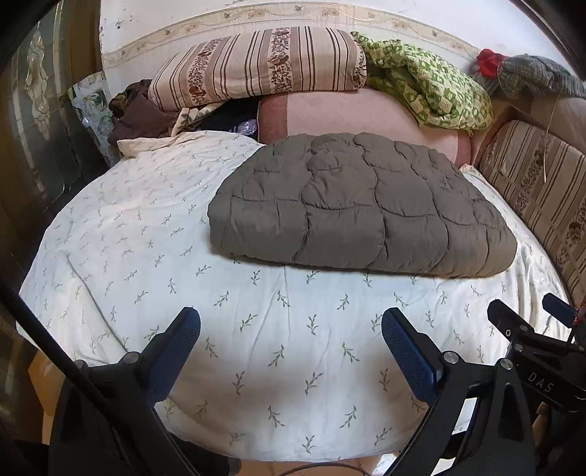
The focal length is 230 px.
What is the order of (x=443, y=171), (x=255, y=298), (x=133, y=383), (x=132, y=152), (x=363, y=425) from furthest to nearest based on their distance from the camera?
(x=132, y=152), (x=443, y=171), (x=255, y=298), (x=363, y=425), (x=133, y=383)

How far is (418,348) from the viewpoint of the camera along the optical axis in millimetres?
74

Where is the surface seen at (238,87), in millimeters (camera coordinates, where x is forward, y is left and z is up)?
(580, 172, 506)

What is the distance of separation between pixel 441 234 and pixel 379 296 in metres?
0.121

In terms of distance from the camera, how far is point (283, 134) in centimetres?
66.2

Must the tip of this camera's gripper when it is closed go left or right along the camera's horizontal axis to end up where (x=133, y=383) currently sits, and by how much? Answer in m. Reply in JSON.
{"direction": "left", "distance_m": 0.051}

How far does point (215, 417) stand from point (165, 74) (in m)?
0.958

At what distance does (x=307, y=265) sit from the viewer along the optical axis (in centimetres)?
32.1

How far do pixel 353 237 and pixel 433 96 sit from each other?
60.8 centimetres

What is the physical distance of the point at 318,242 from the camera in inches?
10.67

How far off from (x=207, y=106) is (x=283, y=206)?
649mm

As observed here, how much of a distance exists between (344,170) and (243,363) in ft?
0.943

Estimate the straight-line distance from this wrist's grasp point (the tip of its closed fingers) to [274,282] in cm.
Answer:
17.0

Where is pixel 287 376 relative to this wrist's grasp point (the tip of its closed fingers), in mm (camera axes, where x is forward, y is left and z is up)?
(76, 5, -102)

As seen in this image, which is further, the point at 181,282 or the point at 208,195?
the point at 208,195

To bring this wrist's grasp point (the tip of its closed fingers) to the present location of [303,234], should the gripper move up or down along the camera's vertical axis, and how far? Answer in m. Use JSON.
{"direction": "up", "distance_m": 0.048}

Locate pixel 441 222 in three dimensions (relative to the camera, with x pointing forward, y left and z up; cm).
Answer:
(26.2, -20.7, 3.2)

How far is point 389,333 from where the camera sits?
105 millimetres

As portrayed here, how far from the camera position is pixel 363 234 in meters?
0.263

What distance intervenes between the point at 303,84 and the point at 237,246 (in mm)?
601

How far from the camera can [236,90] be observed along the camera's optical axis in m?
0.589

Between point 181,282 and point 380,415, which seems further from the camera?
point 181,282

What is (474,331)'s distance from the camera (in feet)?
0.736

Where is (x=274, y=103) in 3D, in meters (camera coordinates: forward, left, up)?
(0.633, 0.057, 0.463)

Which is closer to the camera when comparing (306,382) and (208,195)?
(306,382)

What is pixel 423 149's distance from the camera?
1.412 ft

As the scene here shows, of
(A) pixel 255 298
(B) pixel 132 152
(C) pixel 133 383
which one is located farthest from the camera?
(B) pixel 132 152
